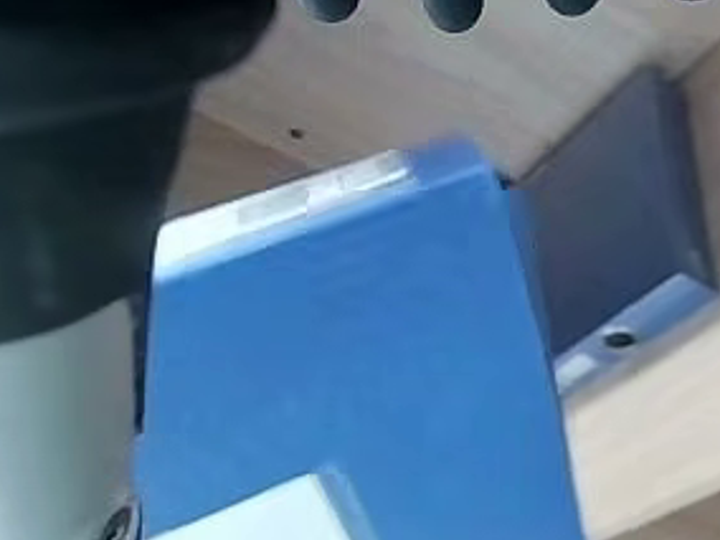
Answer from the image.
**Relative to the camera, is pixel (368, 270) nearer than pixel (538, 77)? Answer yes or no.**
Yes

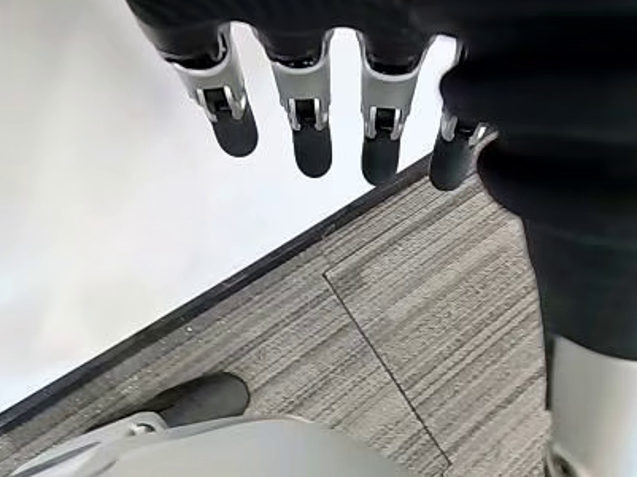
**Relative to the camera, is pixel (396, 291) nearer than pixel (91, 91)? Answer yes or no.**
No

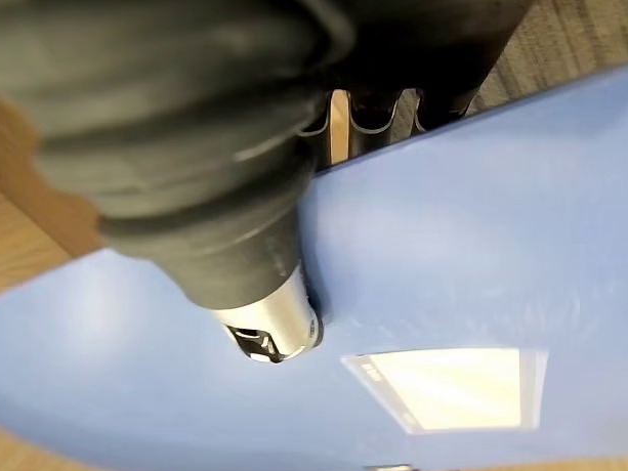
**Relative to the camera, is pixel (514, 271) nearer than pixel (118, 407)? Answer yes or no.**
Yes

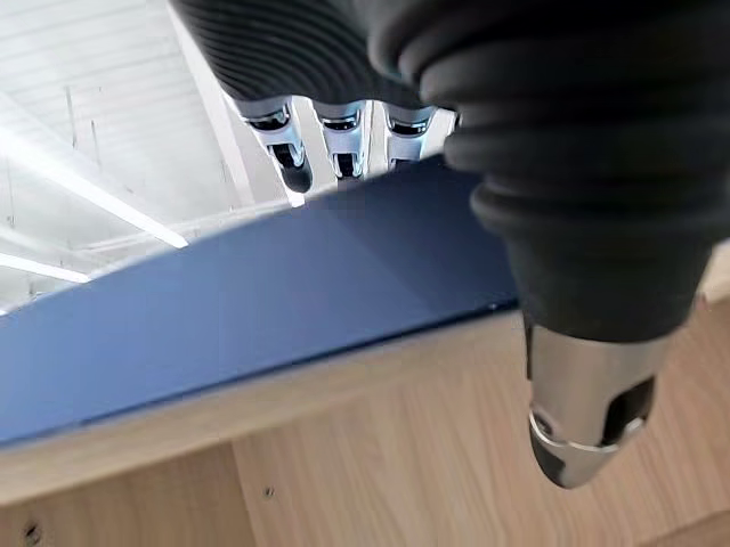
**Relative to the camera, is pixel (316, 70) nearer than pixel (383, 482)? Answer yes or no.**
Yes

